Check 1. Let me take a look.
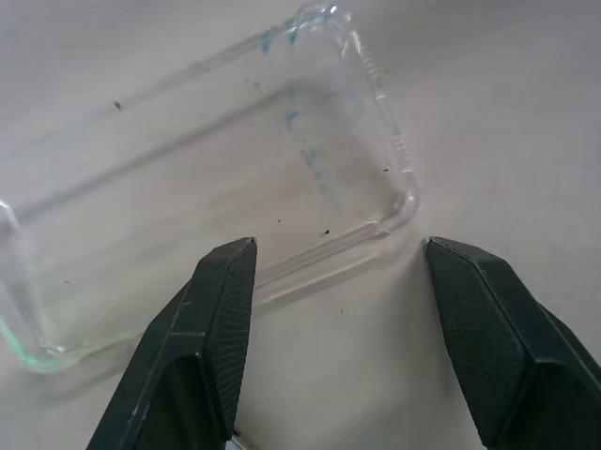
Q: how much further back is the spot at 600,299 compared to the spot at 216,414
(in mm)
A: 25 millimeters
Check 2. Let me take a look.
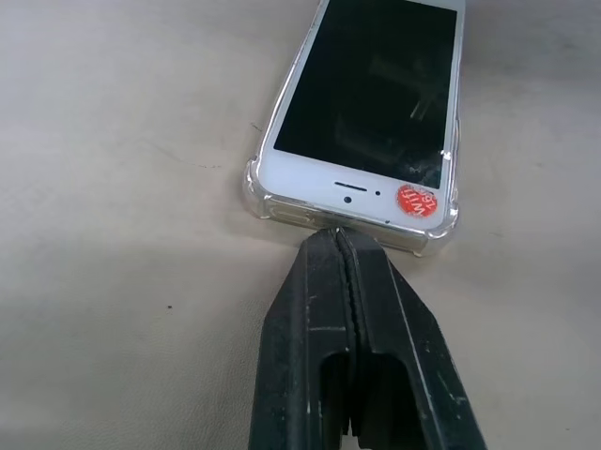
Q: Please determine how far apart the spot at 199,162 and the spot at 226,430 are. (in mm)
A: 76 millimeters
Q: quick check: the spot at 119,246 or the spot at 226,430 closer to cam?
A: the spot at 226,430
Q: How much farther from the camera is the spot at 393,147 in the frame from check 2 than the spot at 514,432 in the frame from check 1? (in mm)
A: 51 millimeters
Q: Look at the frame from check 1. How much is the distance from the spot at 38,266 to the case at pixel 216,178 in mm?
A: 62 millimeters
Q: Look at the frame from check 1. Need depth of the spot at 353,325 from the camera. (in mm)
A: 98 millimeters
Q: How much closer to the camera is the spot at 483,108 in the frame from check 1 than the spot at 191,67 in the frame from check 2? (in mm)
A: 29 millimeters
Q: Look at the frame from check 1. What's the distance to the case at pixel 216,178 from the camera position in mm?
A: 114 millimeters
